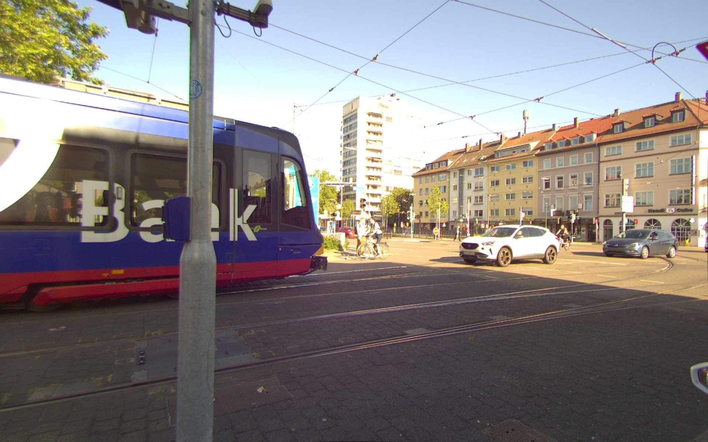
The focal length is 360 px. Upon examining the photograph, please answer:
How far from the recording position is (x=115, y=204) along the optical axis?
18.6 ft

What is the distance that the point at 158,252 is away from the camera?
6.06 metres

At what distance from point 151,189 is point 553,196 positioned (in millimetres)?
65762

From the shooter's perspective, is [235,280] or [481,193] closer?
[235,280]

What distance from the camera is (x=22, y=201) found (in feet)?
16.6

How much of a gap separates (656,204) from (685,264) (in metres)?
44.1

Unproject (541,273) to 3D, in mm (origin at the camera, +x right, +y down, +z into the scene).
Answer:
(5437, 1413, 10663)

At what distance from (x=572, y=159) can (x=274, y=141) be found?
6327 cm

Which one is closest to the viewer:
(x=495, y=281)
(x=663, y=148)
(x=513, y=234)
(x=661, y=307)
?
(x=661, y=307)

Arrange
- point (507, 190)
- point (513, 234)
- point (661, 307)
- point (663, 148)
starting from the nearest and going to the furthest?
point (661, 307), point (513, 234), point (663, 148), point (507, 190)

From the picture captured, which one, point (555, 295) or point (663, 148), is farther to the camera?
point (663, 148)

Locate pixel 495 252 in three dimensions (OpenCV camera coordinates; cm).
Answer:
(506, 99, 1321)

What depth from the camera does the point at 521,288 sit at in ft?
25.9

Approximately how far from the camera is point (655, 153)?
48579 mm

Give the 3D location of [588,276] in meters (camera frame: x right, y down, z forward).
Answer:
(6.48, 1.42, 10.16)

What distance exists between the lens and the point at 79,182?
5362 mm

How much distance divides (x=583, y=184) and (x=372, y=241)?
5343 cm

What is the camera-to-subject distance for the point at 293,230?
7.59 m

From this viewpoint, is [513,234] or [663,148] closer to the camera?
[513,234]

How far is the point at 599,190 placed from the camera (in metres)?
54.6

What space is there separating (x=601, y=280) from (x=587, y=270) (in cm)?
192

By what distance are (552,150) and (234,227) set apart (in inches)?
2581

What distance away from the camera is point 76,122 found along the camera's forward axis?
545 centimetres
